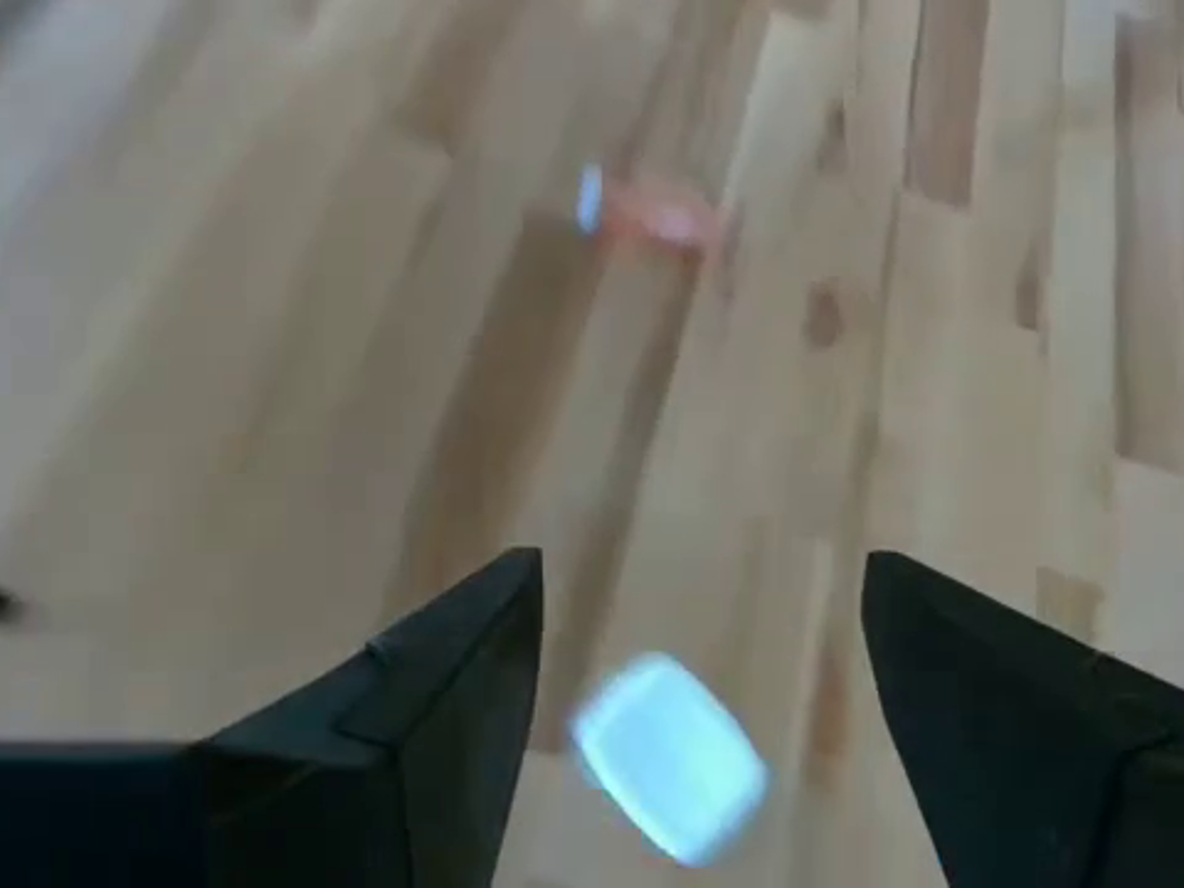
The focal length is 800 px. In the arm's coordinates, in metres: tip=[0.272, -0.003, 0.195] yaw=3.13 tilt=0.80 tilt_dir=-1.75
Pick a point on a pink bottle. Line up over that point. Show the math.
Pink bottle: at (647, 215)
Where the gripper would land: (581, 735)
Error right in the image ≈ 0.023 m
Error up in the image ≈ 0.242 m
Image right, in the arm's axes = (cos(yaw), sin(yaw)) = (cos(3.13), sin(3.13)) = (-1.000, 0.012)
Image up, in the arm's axes = (-sin(yaw), cos(yaw)) = (-0.012, -1.000)
Move = error right × image right + error up × image up = 0.023 × (-1.000, 0.012) + 0.242 × (-0.012, -1.000) = (-0.026, -0.242) m
Goal = tip + move = (0.272, -0.003) + (-0.026, -0.242) = (0.246, -0.245) m
Length of the move = √((-0.026)² + (-0.242)²) = 0.243 m
Lined up before moving (within 0.02 m)? 0.243 ≥ 0.02, so no
